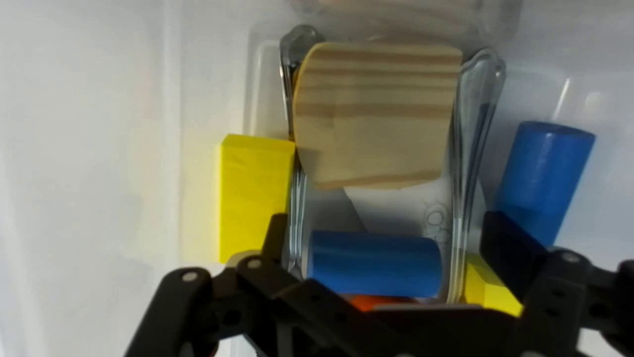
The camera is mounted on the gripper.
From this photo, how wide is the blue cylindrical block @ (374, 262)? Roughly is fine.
That'd be about 3cm.
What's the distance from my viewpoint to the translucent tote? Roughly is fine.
Around 17cm.
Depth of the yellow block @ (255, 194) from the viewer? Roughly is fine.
Estimated at 15cm.
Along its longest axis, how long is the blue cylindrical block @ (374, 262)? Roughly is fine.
It's about 6cm long.
